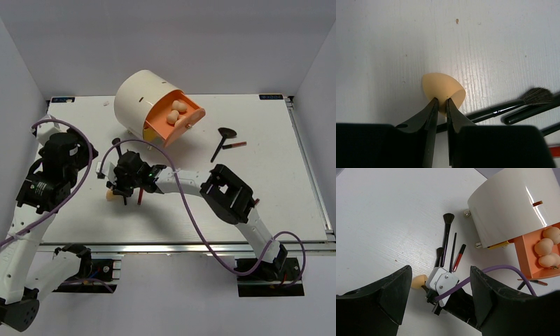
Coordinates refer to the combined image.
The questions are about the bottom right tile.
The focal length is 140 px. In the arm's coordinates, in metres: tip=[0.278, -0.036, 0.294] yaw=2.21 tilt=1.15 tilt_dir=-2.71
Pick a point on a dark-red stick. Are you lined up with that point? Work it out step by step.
Dark-red stick: pixel (459, 258)
Where the gripper would land if it went straight down: (404, 278)
Offset right in the picture ≈ 0.175 m
Offset up in the picture ≈ 0.072 m
Picture right, in the arm's axes = (cos(yaw), sin(yaw)) = (cos(2.21), sin(2.21)) = (-0.597, 0.803)
Picture up, in the arm's axes = (-sin(yaw), cos(yaw)) = (-0.803, -0.597)
Move = offset right × picture right + offset up × picture up = 0.175 × (-0.597, 0.803) + 0.072 × (-0.803, -0.597) = (-0.162, 0.098) m
New position = tip + move = (0.278, -0.036) + (-0.162, 0.098) = (0.116, 0.062) m
Length of the move = √((-0.162)² + 0.098²) = 0.189 m
Lined up (within 0.02 m)? 0.189 ≥ 0.02, so no
